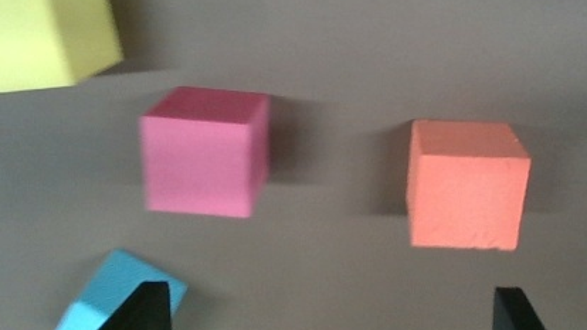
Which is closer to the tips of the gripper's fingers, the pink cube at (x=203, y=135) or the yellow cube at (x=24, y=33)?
the pink cube
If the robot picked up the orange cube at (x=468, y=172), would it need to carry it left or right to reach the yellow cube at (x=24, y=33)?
left
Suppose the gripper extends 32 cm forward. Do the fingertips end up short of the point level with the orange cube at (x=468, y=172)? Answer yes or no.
no
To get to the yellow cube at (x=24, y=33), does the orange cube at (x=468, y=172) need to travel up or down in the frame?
up
